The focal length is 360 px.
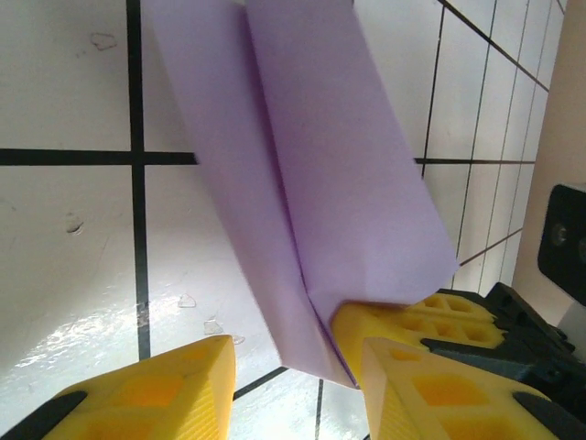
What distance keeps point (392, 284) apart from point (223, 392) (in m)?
0.072

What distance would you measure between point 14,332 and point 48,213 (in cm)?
3.1

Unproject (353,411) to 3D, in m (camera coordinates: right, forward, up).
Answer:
(0.042, 0.242, -0.127)

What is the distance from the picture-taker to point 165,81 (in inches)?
4.24

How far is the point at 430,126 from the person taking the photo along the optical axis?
24.6 cm

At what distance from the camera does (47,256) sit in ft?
0.306

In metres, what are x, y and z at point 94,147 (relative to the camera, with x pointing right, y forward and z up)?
(-0.053, 0.097, 0.020)

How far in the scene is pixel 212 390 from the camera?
0.234ft

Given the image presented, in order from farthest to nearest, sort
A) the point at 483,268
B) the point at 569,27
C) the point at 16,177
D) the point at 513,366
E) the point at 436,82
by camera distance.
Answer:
the point at 569,27, the point at 483,268, the point at 436,82, the point at 513,366, the point at 16,177

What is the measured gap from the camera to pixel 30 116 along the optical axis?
3.37 inches

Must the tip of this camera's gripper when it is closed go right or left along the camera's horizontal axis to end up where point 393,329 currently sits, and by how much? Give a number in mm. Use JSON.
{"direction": "right", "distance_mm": 37}

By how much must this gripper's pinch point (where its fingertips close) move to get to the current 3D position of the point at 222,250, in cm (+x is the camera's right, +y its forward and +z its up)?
(-2.7, 4.1, 2.4)

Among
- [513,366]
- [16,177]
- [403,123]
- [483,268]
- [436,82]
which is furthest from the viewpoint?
[483,268]

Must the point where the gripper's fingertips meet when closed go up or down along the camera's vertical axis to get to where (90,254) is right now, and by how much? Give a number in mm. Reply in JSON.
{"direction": "up", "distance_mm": 25}

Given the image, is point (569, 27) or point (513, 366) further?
point (569, 27)

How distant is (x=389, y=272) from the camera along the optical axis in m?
0.126

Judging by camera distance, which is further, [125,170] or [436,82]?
[436,82]

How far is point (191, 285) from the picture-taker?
128 millimetres

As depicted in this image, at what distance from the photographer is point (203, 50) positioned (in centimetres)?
11.4

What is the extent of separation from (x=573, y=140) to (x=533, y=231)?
0.487ft

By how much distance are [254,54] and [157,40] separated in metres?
0.035

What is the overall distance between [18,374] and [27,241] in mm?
35

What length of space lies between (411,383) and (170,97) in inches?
3.93

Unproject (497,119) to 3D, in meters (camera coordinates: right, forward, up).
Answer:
(0.204, 0.356, 0.101)

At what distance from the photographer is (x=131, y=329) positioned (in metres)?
0.114

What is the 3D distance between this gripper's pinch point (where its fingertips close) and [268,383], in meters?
0.088
